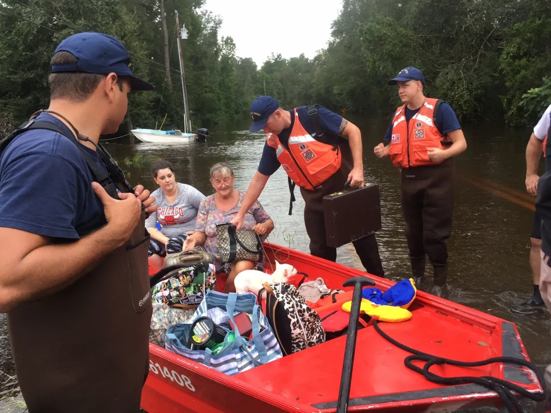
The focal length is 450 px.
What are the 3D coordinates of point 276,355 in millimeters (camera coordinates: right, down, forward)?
(6, 894, 2686)

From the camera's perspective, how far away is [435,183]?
397cm

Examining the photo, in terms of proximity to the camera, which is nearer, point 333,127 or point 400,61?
point 333,127

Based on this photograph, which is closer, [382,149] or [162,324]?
[162,324]

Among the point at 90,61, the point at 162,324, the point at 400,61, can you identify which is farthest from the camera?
the point at 400,61

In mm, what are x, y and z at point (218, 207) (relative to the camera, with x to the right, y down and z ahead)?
(-533, 6, 4230)

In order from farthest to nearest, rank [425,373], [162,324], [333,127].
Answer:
[333,127] → [162,324] → [425,373]

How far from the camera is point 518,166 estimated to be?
35.6 ft

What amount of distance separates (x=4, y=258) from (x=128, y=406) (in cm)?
73

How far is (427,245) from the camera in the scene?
162 inches

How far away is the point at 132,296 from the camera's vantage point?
152 cm

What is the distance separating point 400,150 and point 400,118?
0.29 metres

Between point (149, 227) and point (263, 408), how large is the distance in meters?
2.91

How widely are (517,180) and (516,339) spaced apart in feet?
26.2

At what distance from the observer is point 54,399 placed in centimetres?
142

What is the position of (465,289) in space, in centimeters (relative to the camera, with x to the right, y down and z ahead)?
(195, 85, 460)

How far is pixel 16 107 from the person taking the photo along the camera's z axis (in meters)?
23.0

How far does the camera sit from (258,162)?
15305 mm

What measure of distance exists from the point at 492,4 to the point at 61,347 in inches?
856

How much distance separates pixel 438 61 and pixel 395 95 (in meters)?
8.63

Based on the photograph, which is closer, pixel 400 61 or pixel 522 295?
pixel 522 295

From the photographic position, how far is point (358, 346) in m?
2.65

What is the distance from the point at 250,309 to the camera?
9.85 feet
